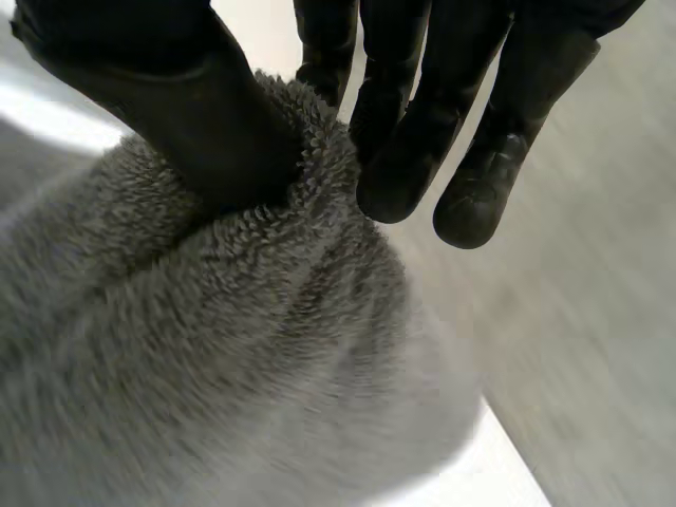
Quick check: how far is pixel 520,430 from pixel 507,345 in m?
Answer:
As the crow flies, pixel 520,430 to pixel 507,345 is 0.112 m.
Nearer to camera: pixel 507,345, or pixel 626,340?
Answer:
Between pixel 507,345 and pixel 626,340, the one that comes first in depth is pixel 626,340.
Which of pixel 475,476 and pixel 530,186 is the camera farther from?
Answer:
Of pixel 475,476 and pixel 530,186, the camera is farther from pixel 530,186.
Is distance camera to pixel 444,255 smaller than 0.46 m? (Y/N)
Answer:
N.
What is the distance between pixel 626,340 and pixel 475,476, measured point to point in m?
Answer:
Measured point to point, pixel 626,340 and pixel 475,476 are 0.256 m apart.
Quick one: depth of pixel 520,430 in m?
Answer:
The picture puts pixel 520,430 at a depth of 0.559 m.
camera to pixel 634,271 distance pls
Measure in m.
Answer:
Pixel 634,271 is at a depth of 0.516 m.
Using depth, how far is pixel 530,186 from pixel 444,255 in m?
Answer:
The 3D distance between pixel 530,186 and pixel 444,255 comes to 0.161 m.
